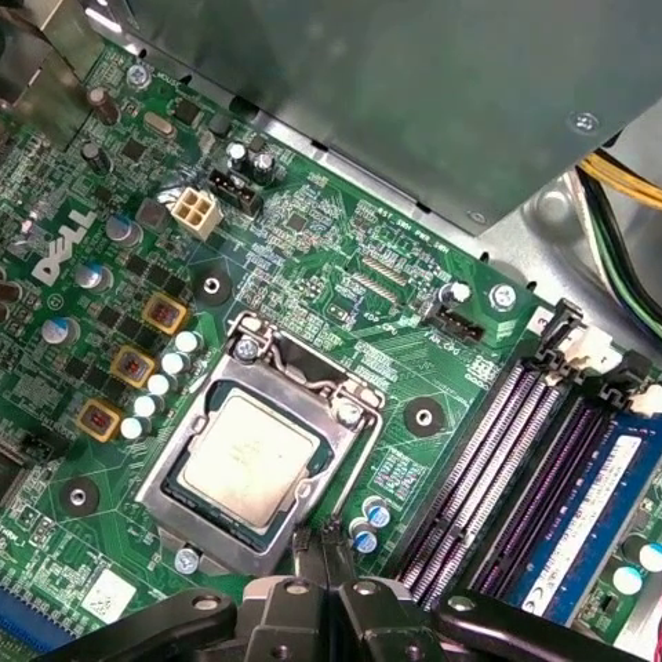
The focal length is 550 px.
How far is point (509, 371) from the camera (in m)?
0.162
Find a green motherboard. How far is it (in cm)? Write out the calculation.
Position in the image: (328, 262)
Endpoints: (38, 608), (302, 156)
Size in the image = √((302 - 38)² + (608 - 156)²) = 523 px
Real size ≈ 15.9 cm
Depth = focal length · real size / size in the image = 550 · 15.9 / 523 = 16.7 cm
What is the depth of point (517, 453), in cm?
15.8
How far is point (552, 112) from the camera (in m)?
0.104
